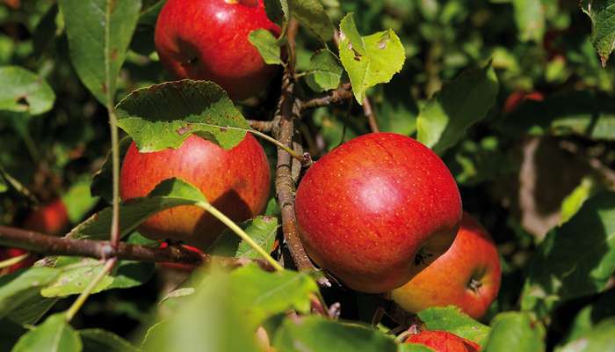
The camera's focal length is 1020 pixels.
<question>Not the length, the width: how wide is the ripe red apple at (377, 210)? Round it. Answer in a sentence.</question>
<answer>A grasp on the ripe red apple at (377, 210) requires a jaw opening of about 7 centimeters.</answer>
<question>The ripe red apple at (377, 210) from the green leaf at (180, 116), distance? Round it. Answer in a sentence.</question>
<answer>The real-world distance between the ripe red apple at (377, 210) and the green leaf at (180, 116) is approximately 10 centimeters.</answer>
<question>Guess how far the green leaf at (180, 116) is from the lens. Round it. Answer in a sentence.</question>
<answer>The depth at the green leaf at (180, 116) is 47 centimeters.</answer>
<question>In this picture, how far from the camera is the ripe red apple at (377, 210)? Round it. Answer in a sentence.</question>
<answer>The ripe red apple at (377, 210) lies at roughly 45 centimeters from the camera.</answer>
